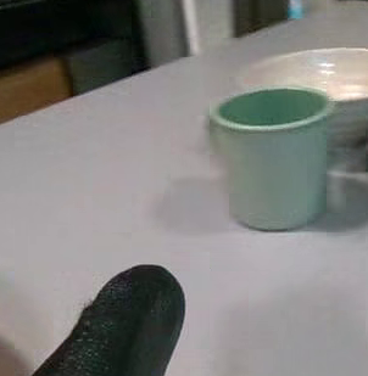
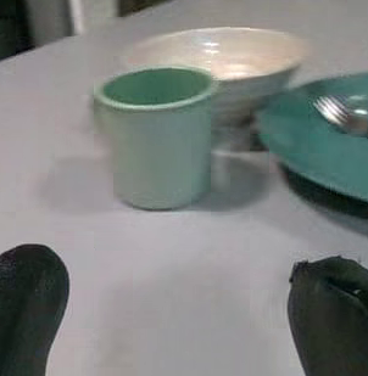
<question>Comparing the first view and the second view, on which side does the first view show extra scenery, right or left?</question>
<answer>Left</answer>
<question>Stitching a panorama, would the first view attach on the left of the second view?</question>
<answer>Yes</answer>
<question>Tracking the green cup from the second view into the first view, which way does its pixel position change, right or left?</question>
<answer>Right</answer>
